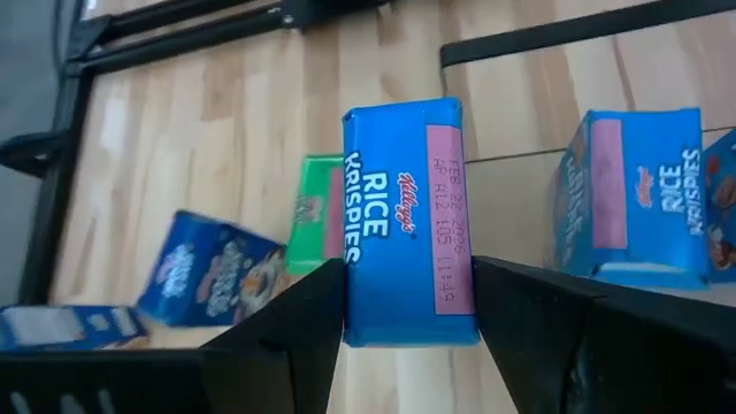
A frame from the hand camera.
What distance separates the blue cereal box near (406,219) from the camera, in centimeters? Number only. 10.3
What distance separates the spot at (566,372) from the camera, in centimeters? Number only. 6.1
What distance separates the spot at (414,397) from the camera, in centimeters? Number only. 30.2
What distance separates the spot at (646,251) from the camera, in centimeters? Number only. 13.6
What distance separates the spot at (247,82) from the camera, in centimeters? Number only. 44.2
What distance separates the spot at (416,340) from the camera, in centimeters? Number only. 9.9
